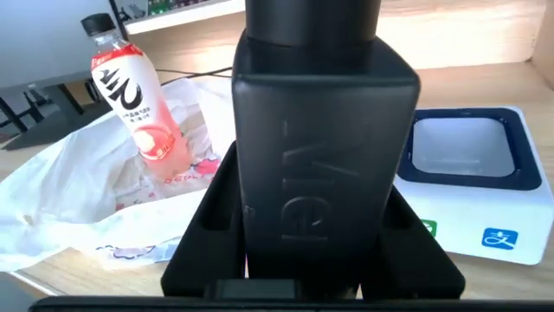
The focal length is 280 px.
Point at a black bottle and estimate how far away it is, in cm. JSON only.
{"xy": [325, 86], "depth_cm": 5.3}
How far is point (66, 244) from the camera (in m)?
0.273
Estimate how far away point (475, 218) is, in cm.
20.3
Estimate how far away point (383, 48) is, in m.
0.064
